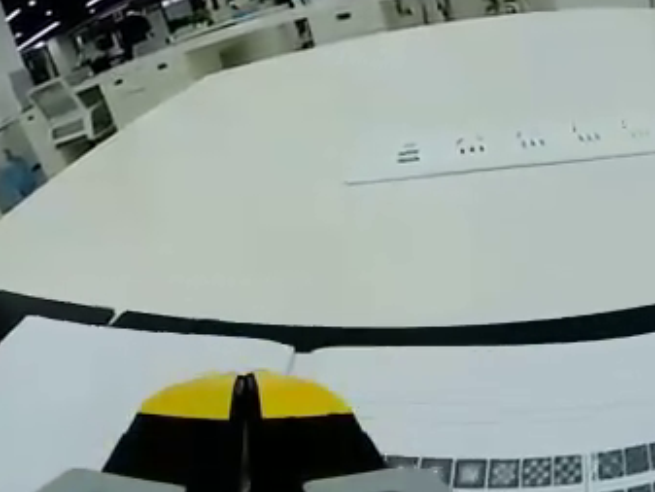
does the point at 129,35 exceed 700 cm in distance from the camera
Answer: No.
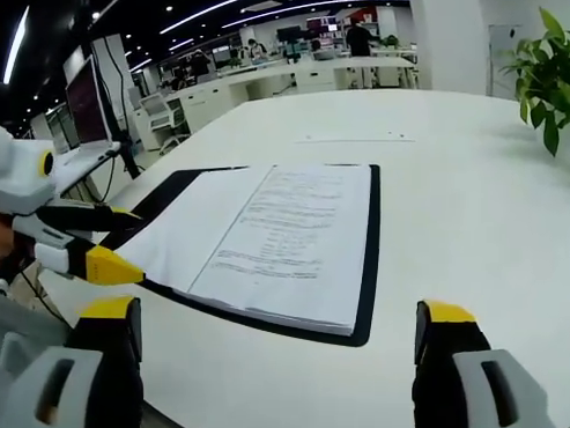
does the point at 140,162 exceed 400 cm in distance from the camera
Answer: No.
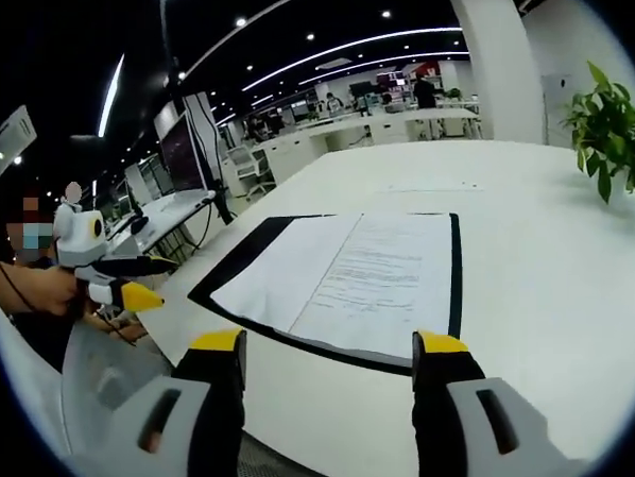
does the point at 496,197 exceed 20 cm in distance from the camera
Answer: Yes.
